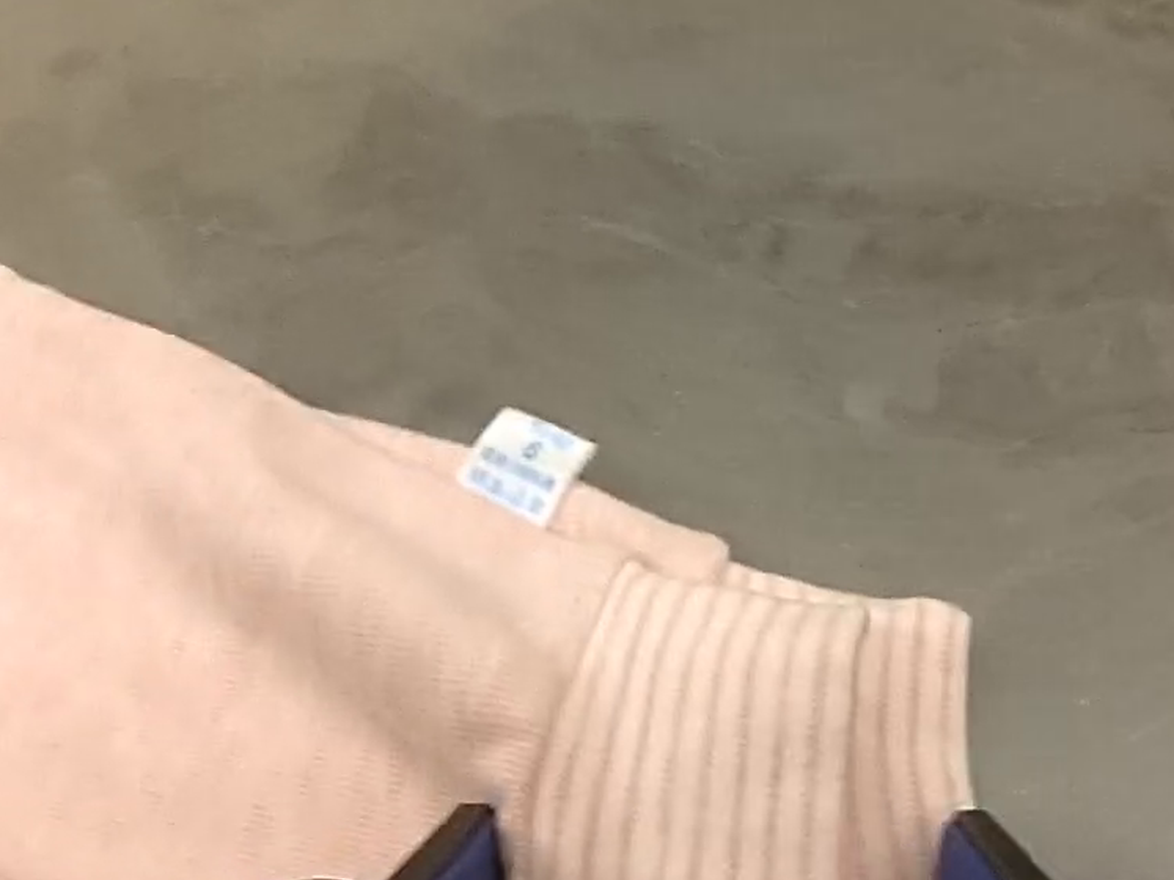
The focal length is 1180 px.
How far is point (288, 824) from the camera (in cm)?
15.3
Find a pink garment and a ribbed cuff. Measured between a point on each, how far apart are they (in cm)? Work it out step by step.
Pink garment: pixel (29, 667), depth: about 16.4 cm
Ribbed cuff: pixel (755, 767), depth: about 15.4 cm
Offset across the image: about 11.7 cm
Depth offset = 16.4 - 15.4 = 1.0 cm
Straight-line distance = sqrt(offset across the image^2 + depth offset^2) = sqrt(11.7^2 + 1.0^2) = 11.7 cm
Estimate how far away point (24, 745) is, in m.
0.16
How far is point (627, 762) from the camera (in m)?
0.15
